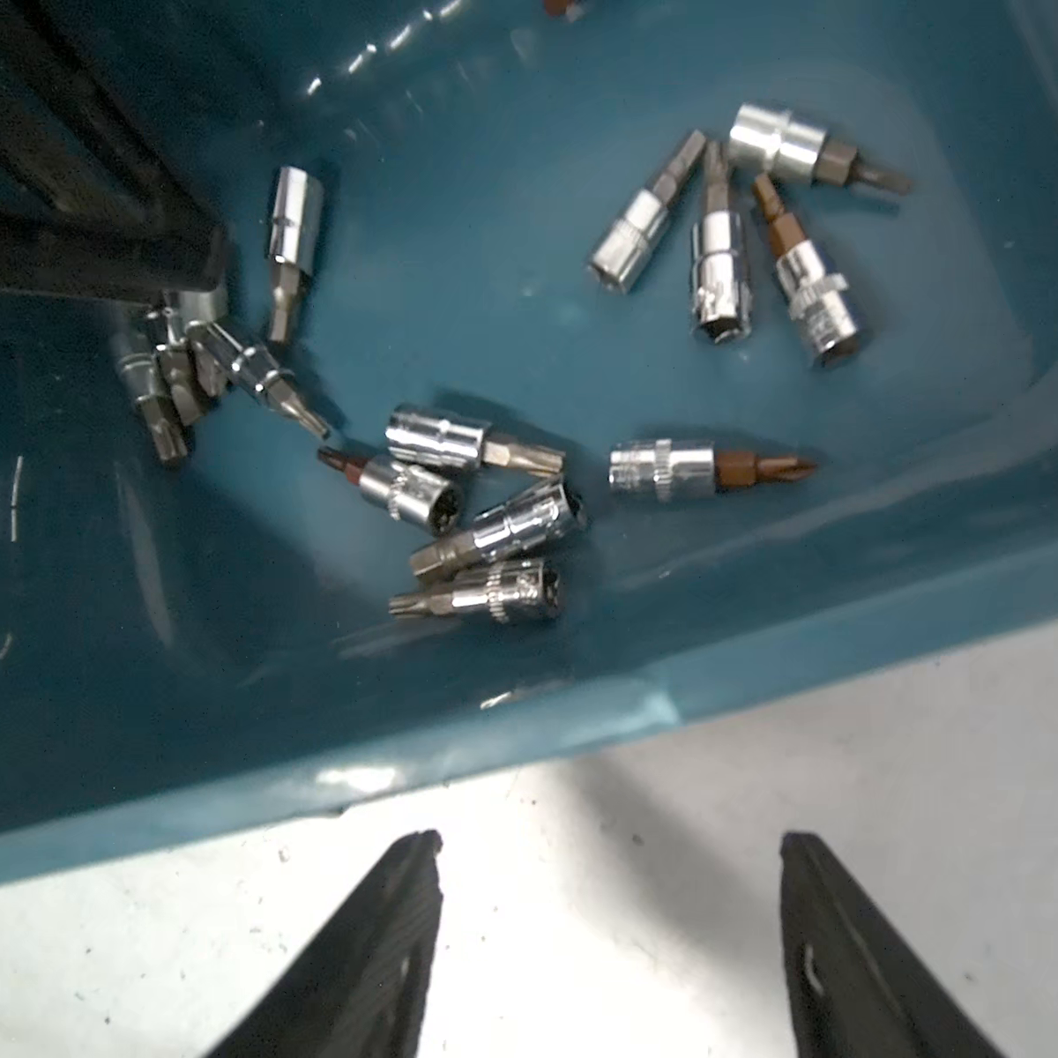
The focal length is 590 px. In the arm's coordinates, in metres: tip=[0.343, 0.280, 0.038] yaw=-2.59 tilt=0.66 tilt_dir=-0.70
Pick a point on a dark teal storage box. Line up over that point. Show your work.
Dark teal storage box: at (63, 592)
Spot straight below the gripper: (643, 823)
Gap right in the picture ≈ -0.124 m
Gap up in the picture ≈ 0.041 m
Picture right, in the arm's axes = (cos(yaw), sin(yaw)) = (cos(-2.59), sin(-2.59)) = (-0.852, -0.524)
Picture up, in the arm's axes = (-sin(yaw), cos(yaw)) = (0.524, -0.852)
Move = gap right × picture right + gap up × picture up = -0.124 × (-0.852, -0.524) + 0.041 × (0.524, -0.852) = (0.127, 0.030) m
New position = tip + move = (0.343, 0.280) + (0.127, 0.030) = (0.470, 0.310) m
Length of the move = √(0.127² + 0.030²) = 0.130 m
Lined up before the move (within 0.02 m)? 0.130 ≥ 0.02, so no
